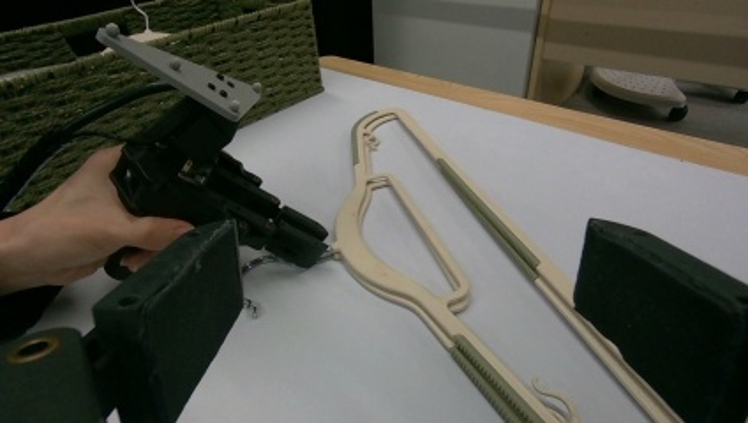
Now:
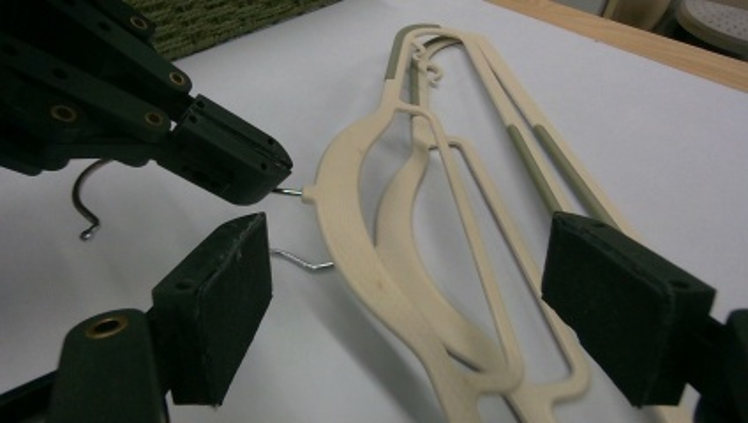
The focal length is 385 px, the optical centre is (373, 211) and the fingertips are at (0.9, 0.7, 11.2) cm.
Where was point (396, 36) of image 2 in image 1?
[351, 130]
